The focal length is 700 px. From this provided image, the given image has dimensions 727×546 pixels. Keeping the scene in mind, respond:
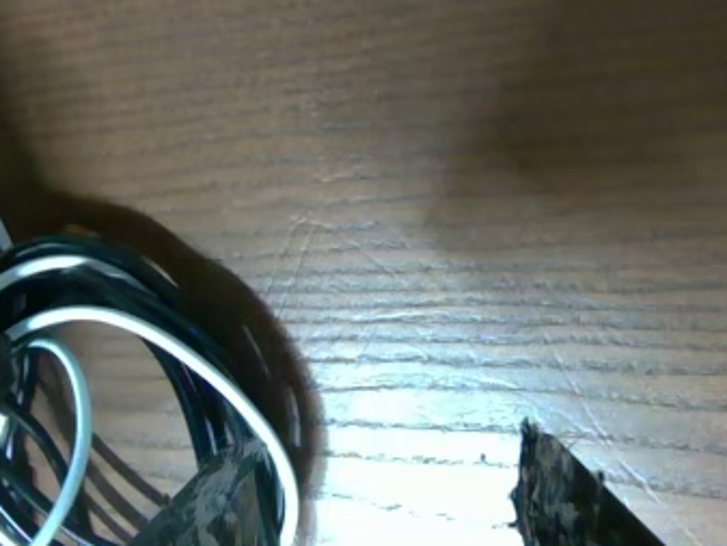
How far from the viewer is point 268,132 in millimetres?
158

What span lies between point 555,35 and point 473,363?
7.2cm

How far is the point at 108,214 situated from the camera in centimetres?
17.1

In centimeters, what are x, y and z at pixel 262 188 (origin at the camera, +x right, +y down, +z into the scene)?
(-2.3, -1.9, 16.1)

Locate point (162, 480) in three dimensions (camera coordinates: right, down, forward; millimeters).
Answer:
(-51, 53, 180)

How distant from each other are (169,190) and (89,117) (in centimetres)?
2.7

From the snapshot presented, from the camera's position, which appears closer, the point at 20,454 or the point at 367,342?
the point at 367,342

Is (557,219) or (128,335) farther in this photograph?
(128,335)

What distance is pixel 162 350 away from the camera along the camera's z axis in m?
0.162

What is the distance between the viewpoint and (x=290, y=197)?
16.0cm

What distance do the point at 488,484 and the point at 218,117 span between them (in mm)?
104

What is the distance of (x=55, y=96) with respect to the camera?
169 mm

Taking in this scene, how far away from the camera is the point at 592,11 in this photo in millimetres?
138

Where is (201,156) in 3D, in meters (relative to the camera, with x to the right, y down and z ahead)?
(-0.037, -0.027, 0.163)

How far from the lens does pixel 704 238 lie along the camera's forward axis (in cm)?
14.1

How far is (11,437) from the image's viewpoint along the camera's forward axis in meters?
0.177

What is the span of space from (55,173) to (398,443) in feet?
0.348

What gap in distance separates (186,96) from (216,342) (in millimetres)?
58

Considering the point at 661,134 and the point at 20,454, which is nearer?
the point at 661,134

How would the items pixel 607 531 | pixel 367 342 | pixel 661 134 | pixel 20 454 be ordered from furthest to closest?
1. pixel 20 454
2. pixel 367 342
3. pixel 661 134
4. pixel 607 531

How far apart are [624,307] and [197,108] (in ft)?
0.343

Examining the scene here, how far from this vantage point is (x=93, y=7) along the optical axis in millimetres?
162

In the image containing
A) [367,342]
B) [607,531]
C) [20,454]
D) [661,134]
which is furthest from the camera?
[20,454]
